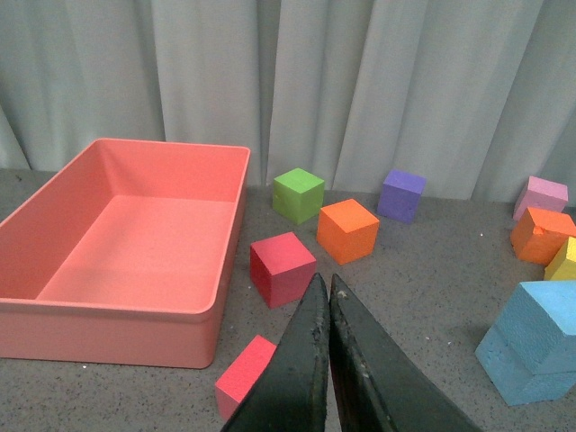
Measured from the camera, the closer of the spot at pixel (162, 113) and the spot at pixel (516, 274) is the spot at pixel (516, 274).
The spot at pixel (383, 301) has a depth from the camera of 18 inches.
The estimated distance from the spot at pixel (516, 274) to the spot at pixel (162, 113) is 24 inches.
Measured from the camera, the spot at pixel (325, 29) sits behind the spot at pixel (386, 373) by 18 inches.
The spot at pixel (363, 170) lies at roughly 26 inches from the camera.
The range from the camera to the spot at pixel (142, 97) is 24 inches.
